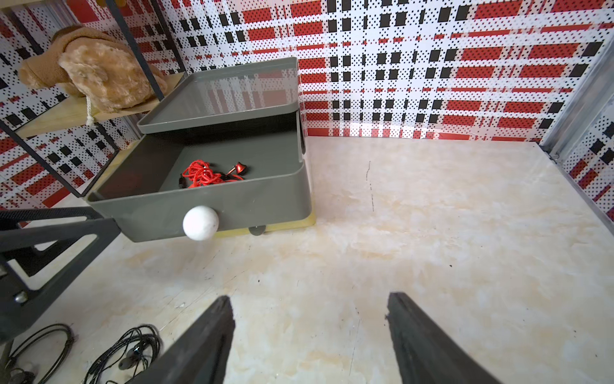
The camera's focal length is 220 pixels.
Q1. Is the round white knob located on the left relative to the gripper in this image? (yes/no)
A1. yes

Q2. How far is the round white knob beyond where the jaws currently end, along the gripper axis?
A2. Approx. 3.5 inches.

